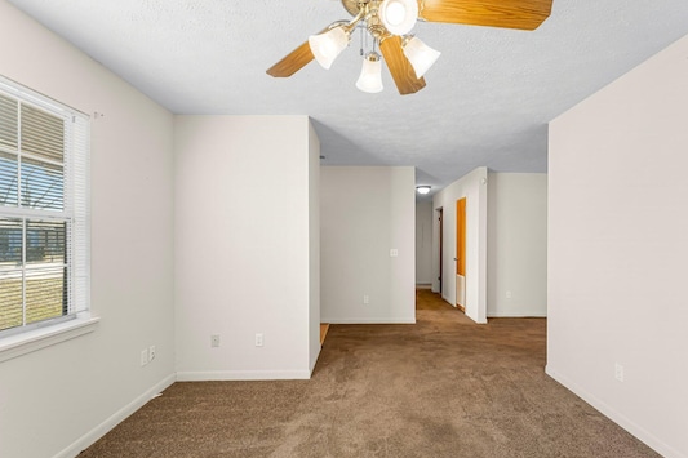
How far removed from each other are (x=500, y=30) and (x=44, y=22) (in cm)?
245

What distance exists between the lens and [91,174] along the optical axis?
222cm

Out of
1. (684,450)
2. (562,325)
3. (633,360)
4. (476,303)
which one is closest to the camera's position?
(684,450)

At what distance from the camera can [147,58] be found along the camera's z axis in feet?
7.14

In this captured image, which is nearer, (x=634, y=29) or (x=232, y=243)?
(x=634, y=29)

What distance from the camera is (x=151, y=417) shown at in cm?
239

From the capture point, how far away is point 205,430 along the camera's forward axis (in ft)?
7.19

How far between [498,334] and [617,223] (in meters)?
2.57

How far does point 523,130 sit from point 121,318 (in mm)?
3914

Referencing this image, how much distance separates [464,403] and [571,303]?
1.27 m

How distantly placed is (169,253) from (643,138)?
374 cm

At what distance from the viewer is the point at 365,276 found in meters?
5.06

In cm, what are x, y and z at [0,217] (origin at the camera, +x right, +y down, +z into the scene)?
(-170, -5, 174)

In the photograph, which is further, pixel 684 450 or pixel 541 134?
pixel 541 134

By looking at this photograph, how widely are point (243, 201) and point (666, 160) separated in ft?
10.3

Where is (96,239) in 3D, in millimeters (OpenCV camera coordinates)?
(-1608, 78, 2230)

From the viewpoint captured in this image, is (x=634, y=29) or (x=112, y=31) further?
(x=112, y=31)

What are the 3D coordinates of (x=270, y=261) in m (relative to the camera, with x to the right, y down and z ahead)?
(-0.66, 0.31, 2.99)

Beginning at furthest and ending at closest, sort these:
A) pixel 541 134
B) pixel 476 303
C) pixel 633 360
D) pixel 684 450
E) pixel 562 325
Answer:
pixel 476 303 > pixel 541 134 > pixel 562 325 > pixel 633 360 > pixel 684 450

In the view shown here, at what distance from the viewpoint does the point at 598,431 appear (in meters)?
1.95

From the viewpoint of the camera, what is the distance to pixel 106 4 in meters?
1.71

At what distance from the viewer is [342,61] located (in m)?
2.07

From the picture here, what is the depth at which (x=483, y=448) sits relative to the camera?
185cm
